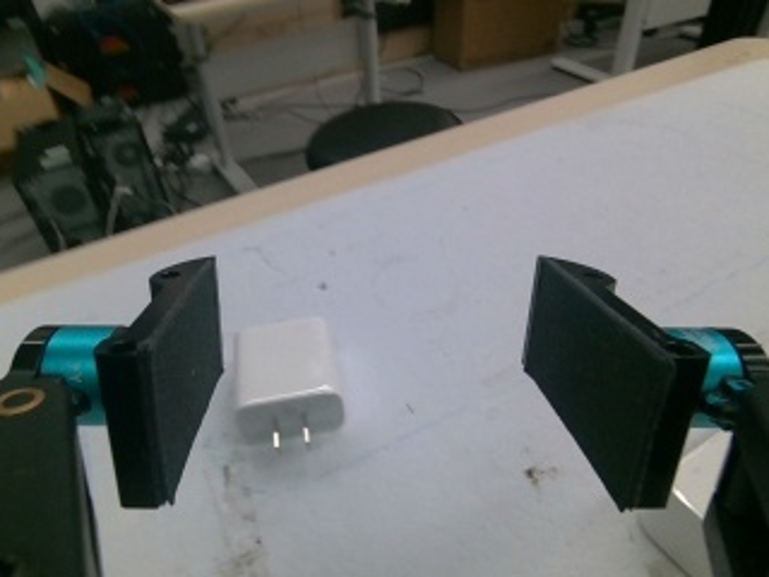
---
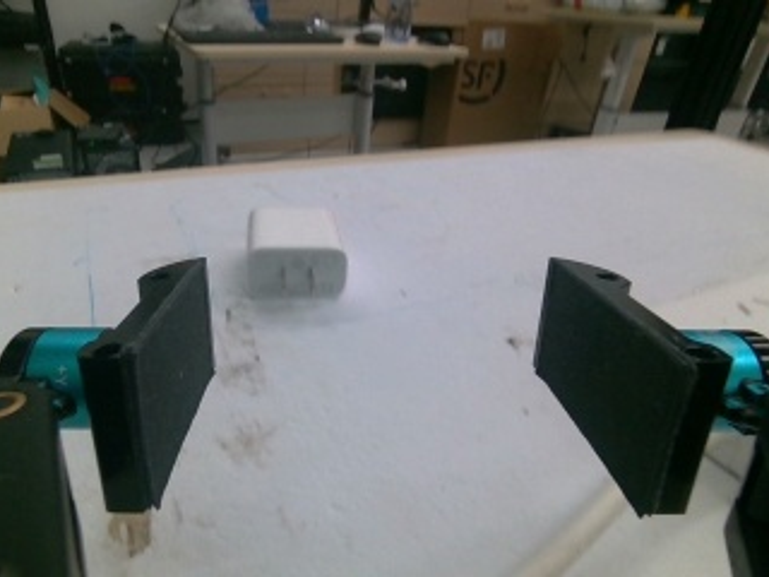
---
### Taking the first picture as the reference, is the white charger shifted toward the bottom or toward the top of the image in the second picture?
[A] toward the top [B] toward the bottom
[A] toward the top

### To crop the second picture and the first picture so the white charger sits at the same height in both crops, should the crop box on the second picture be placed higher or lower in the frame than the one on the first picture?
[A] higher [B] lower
[A] higher

